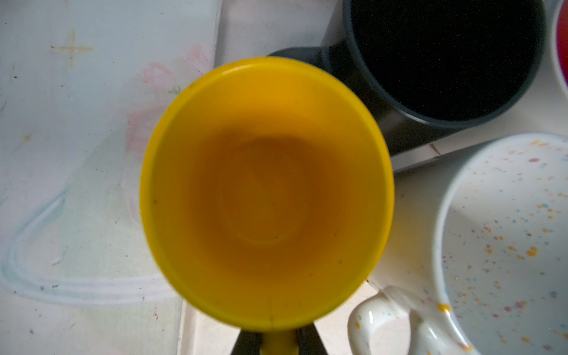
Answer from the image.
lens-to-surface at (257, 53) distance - 170 mm
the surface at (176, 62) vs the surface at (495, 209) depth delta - 47 mm
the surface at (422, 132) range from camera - 80 mm
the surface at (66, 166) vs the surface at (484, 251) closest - the surface at (484, 251)
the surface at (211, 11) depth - 173 mm
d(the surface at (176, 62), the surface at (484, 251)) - 261 mm
